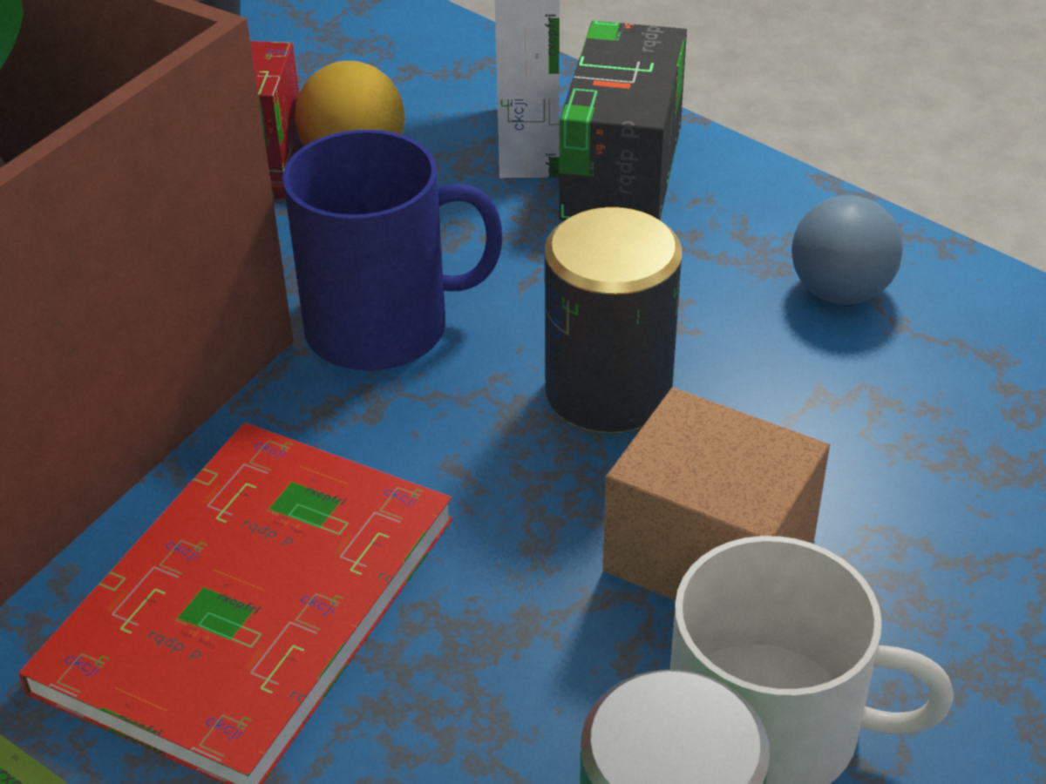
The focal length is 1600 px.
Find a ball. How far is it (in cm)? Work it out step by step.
Pixel: (348, 102)
Edge pixels: (296, 106), (399, 94)
Span in pixels = √((399 − 296)² + (106 − 94)²) = 104 px
True span ≈ 6.9 cm
Depth = focal length × true span / span in pixels = 1600 × 6.9 / 104 = 106.2 cm
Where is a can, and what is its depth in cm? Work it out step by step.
Pixel: (610, 318)
Edge pixels: (613, 207), (613, 432)
Span in pixels = 432 − 207 = 225 px
True span ≈ 12.6 cm
Depth = focal length × true span / span in pixels = 1600 × 12.6 / 225 = 89.6 cm
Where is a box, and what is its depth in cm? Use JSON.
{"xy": [705, 489], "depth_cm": 77.8}
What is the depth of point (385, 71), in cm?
120.1
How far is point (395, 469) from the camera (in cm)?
89.2
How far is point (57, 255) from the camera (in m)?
0.77
